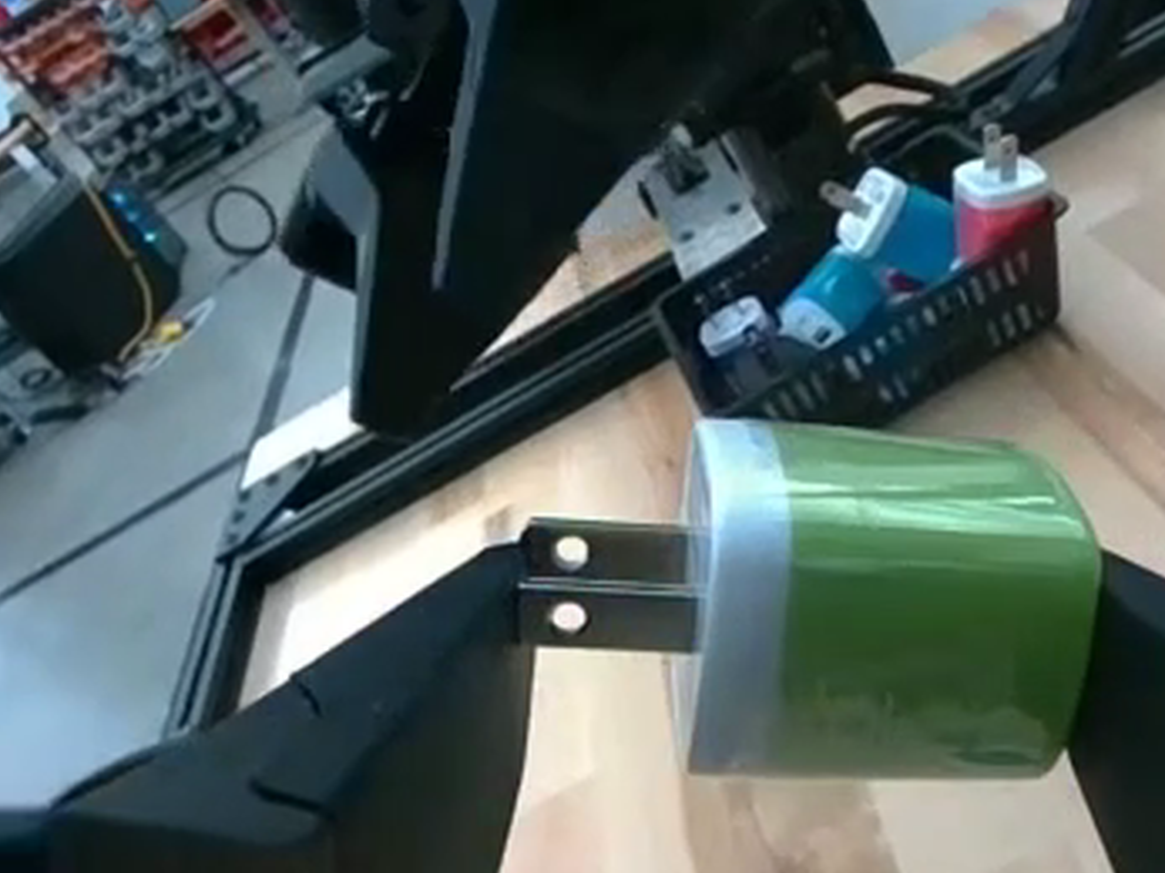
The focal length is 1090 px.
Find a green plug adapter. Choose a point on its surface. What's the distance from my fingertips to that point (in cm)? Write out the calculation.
Where the fingertips would meet: at (802, 583), depth ~ 11.0 cm
Green plug adapter: at (894, 602), depth ~ 8.6 cm
Forward = object depth - fingertip depth = 8.6 - 11.0 = -2.4 cm
Right of the fingertips ~ 0.5 cm
Down from the fingertips ~ -0.2 cm
Straight-line distance = sqrt(forward**2 + right**2 + down**2) = sqrt((-2.4)**2 + 0.5**2 + (-0.2)**2) = 2.5 cm
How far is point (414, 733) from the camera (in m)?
0.069
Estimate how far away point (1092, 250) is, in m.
0.452
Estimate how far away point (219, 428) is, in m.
3.256
